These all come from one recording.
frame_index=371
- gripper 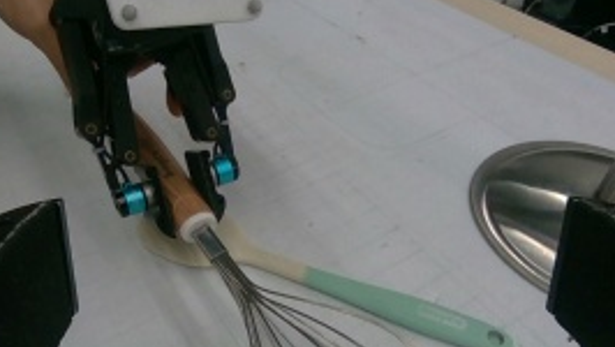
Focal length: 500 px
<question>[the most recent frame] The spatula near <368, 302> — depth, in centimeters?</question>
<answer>25.8 cm.</answer>
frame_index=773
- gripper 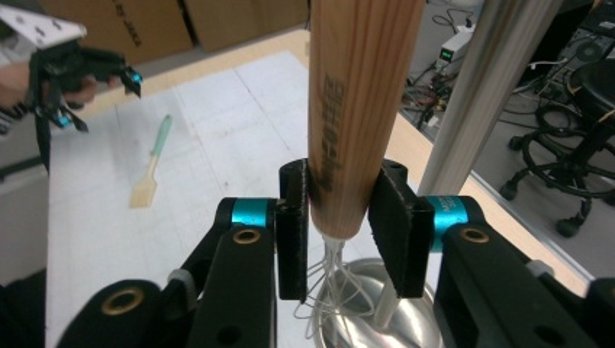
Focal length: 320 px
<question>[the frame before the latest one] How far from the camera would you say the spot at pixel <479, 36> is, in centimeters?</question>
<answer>49.9 cm.</answer>
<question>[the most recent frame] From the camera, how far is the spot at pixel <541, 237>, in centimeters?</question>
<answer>106.3 cm.</answer>
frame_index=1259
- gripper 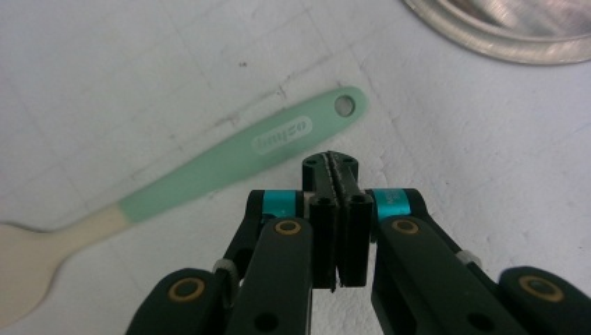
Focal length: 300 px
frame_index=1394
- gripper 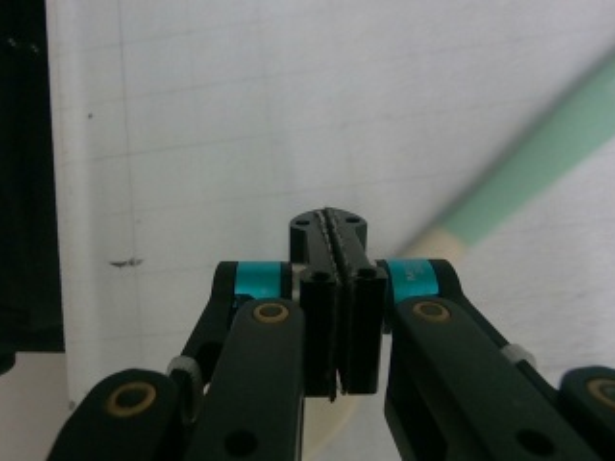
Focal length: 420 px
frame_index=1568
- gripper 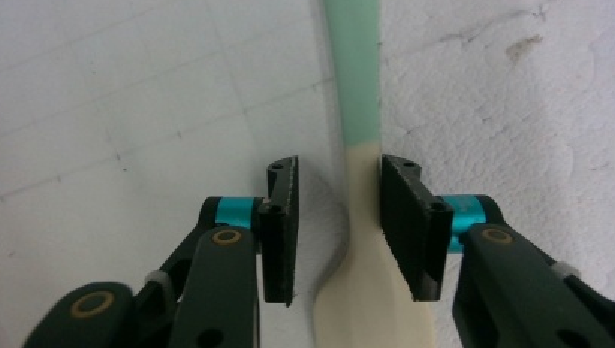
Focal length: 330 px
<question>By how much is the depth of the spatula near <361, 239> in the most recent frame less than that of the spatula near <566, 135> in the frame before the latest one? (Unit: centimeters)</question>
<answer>2.0 cm.</answer>
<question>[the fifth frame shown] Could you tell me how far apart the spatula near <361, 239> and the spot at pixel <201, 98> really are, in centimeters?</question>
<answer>7.1 cm.</answer>
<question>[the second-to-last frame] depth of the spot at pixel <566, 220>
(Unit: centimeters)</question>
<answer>12.8 cm.</answer>
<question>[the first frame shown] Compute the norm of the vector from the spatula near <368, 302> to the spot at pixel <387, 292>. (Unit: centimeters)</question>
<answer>1.1 cm.</answer>
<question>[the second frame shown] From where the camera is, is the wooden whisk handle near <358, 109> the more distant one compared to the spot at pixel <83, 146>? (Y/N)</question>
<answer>N.</answer>
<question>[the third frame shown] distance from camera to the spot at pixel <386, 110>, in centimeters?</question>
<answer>12.1 cm.</answer>
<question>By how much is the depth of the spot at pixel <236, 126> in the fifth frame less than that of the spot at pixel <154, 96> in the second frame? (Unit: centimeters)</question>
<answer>53.6 cm.</answer>
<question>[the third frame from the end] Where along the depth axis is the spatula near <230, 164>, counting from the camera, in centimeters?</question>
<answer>12.4 cm.</answer>
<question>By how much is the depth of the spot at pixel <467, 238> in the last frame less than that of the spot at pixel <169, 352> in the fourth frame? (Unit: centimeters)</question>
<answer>6.2 cm.</answer>
